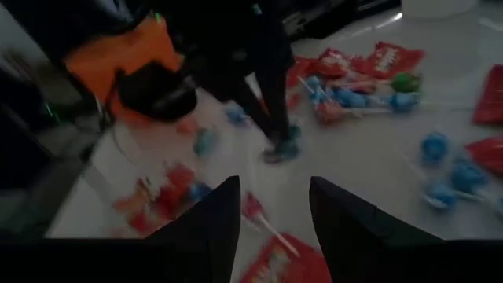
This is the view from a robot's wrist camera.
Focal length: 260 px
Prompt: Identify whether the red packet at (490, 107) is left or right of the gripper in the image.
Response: Right

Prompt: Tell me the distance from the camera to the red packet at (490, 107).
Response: 0.253 m

